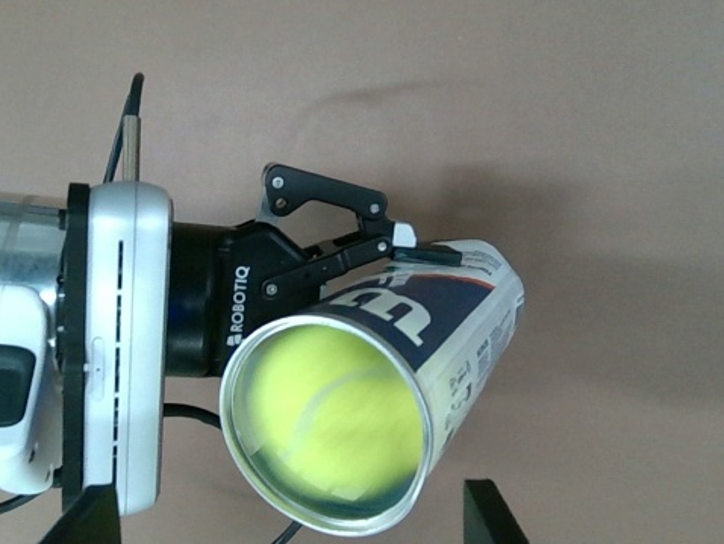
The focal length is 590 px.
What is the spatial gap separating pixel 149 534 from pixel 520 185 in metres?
0.449

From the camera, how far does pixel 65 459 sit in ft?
0.638

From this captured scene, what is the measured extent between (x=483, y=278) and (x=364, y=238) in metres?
0.059

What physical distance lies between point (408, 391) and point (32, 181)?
47.8cm

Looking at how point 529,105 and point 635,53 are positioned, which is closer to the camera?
point 635,53

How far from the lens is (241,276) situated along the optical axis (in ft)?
0.885

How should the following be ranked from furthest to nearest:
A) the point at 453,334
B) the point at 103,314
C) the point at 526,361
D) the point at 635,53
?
the point at 526,361 → the point at 635,53 → the point at 453,334 → the point at 103,314

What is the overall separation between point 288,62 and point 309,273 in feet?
0.608

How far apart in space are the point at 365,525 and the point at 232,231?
0.147 metres

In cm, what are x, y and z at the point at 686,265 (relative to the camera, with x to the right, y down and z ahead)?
(17.3, -0.3, 32.1)

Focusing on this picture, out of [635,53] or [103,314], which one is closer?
[103,314]

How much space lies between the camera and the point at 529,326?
0.361 meters

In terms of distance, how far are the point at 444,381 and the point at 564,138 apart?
202mm

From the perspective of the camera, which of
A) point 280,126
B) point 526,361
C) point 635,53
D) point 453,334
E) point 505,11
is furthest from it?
point 280,126

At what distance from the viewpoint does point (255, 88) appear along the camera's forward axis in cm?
40.7

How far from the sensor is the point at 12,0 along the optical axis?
19.21 inches

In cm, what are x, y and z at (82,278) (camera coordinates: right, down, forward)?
(-9.0, 0.2, 18.4)

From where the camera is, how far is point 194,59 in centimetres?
42.2

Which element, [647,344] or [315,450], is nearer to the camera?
[315,450]

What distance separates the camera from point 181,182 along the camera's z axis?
0.449 metres

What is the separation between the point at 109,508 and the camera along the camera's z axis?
0.456 feet

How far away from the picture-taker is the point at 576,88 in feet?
1.066

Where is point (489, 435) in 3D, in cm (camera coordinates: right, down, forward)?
(8.3, 10.7, 38.5)
